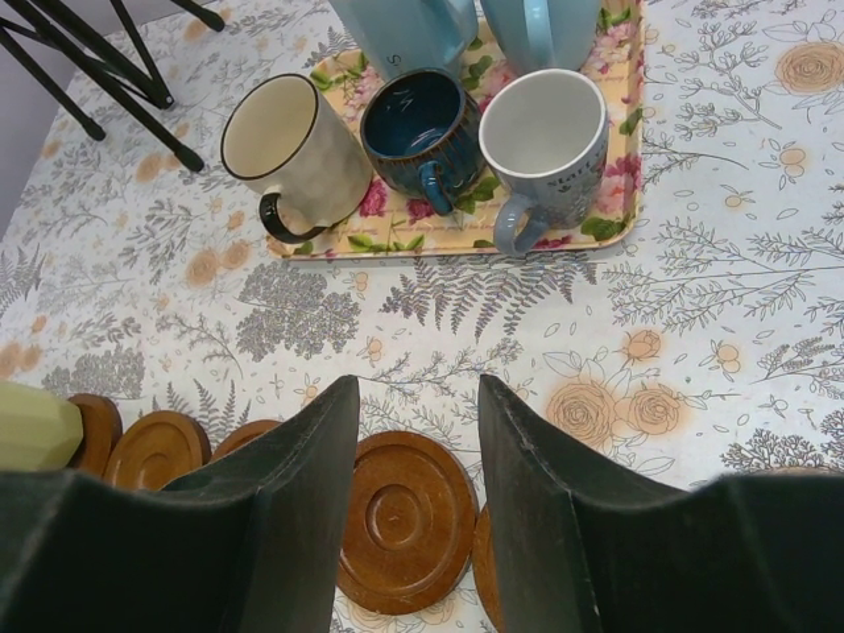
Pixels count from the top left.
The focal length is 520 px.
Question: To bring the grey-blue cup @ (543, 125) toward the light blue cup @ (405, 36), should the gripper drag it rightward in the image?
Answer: no

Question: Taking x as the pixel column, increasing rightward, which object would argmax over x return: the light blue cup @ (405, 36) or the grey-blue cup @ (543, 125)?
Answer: the grey-blue cup

